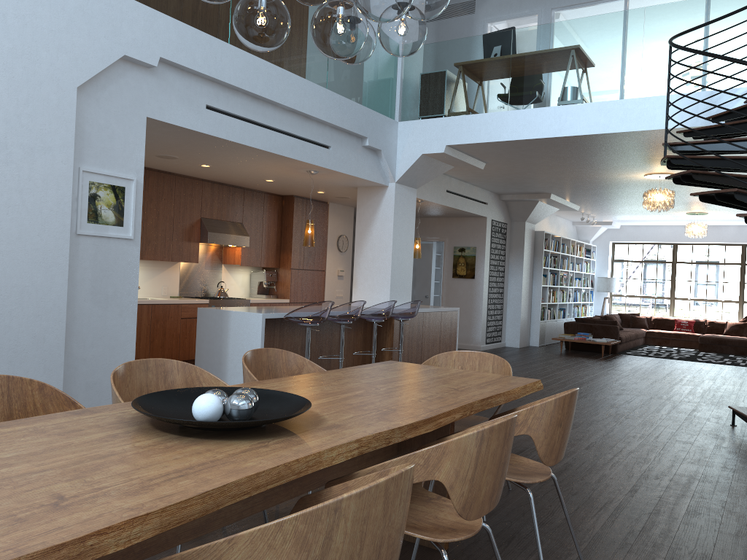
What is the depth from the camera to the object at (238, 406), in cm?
213.4
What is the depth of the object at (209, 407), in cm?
210.6
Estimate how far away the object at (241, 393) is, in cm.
223.6
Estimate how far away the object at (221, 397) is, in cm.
220.9
